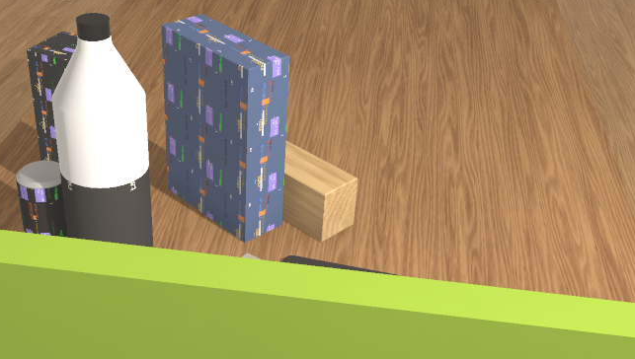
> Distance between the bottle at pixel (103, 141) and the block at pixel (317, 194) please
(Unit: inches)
11.6 in
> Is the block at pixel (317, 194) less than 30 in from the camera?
no
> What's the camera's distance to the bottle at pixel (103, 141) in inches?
31.8 in
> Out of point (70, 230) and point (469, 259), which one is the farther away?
point (469, 259)
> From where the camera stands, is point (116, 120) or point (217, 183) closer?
point (116, 120)
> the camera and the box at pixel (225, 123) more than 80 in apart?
no
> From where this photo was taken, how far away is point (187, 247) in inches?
40.2 in
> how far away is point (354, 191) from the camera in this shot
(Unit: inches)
41.4 in
